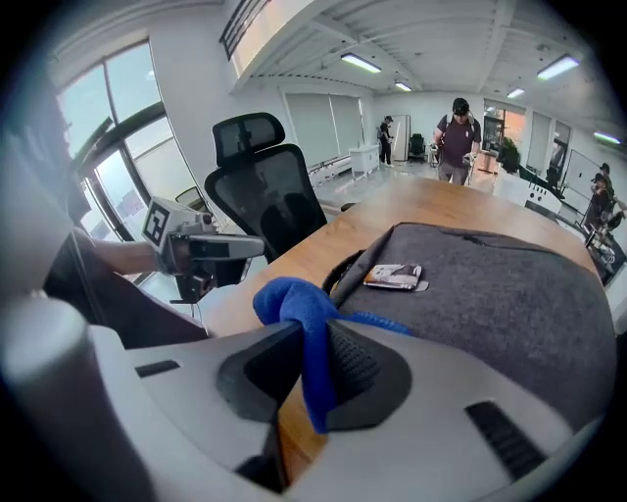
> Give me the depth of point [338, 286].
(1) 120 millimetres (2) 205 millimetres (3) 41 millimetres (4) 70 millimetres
2
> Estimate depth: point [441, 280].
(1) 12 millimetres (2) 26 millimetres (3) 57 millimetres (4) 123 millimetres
4
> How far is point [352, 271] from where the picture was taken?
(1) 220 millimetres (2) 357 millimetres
1
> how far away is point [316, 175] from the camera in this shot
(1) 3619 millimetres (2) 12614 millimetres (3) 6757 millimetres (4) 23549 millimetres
1
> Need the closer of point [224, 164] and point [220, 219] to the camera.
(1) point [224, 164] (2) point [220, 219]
1
